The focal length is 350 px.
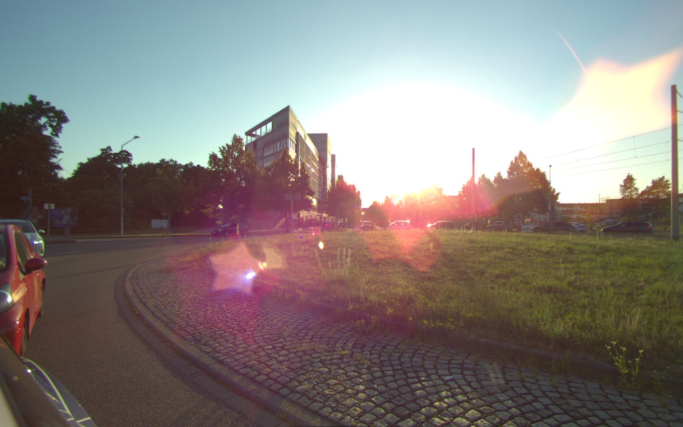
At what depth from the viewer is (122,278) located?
911 centimetres

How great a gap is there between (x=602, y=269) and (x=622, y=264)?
4.33 ft

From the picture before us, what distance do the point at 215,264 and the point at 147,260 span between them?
5201 millimetres

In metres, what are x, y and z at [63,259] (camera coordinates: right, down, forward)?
(-10.89, 1.83, 14.16)

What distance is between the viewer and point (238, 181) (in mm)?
48033

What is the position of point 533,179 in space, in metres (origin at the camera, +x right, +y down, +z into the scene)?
(36.85, -6.03, 66.34)

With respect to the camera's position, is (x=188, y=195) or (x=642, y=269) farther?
(x=188, y=195)

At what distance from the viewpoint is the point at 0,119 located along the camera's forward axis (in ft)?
143

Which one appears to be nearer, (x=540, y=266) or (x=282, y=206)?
(x=540, y=266)

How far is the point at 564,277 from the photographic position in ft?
22.8

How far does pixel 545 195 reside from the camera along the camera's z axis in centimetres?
6382

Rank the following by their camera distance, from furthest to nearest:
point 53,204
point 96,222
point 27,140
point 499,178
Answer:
point 499,178
point 96,222
point 53,204
point 27,140

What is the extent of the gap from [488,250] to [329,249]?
18.4ft

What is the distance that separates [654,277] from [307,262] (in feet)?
24.7

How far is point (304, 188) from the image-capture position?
55.1 metres

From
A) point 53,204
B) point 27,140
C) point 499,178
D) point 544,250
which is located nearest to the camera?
point 544,250

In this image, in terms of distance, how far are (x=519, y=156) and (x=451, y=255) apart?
2678 inches

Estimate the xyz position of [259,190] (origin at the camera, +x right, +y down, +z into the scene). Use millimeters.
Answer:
(-10205, -2773, 47043)

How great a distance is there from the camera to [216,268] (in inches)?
368

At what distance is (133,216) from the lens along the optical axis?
205 feet

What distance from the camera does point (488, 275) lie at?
7154 millimetres

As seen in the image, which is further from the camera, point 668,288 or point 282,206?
point 282,206

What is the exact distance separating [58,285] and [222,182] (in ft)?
134
